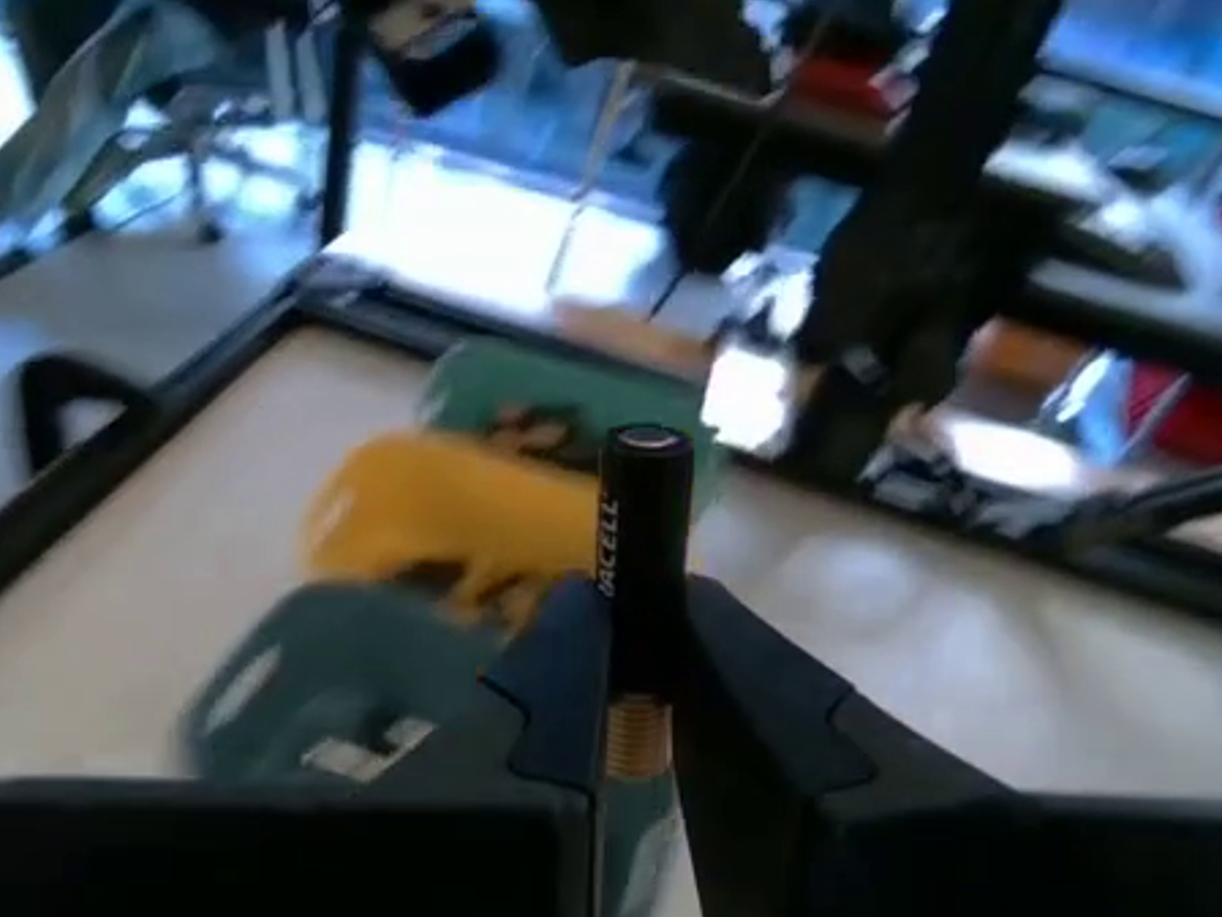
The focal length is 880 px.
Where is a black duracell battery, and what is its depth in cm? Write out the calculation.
Location: (649, 450)
Opposite edges: (638, 693), (648, 426)
Apparent size = sqrt((648 - 638)**2 + (693 - 426)**2) = 267 px
Real size ~ 2.9 cm
Distance = focal length * real size / apparent size = 880 * 2.9 / 267 = 9.6 cm
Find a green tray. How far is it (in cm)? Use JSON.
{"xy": [493, 374], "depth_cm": 49.8}
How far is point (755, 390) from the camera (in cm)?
61.7
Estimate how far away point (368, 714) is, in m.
0.35
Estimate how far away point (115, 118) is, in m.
2.22
